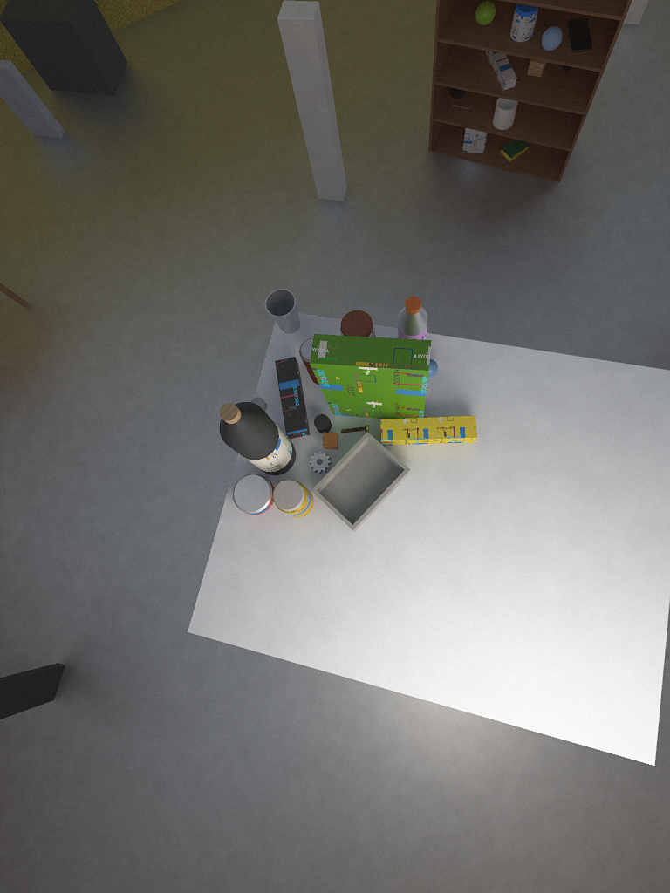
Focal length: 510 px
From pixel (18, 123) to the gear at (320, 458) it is two hundred ninety-five centimetres.
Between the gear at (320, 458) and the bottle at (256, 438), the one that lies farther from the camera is the gear.
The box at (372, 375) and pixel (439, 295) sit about one hundred forty-six centimetres from each other.
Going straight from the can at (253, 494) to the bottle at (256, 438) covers twenty-three centimetres.
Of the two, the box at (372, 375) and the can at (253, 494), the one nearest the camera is the box.
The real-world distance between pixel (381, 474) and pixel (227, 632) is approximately forty-five centimetres.
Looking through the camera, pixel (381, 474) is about one hundred six centimetres away.
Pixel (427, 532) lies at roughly one hundred two centimetres from the camera.
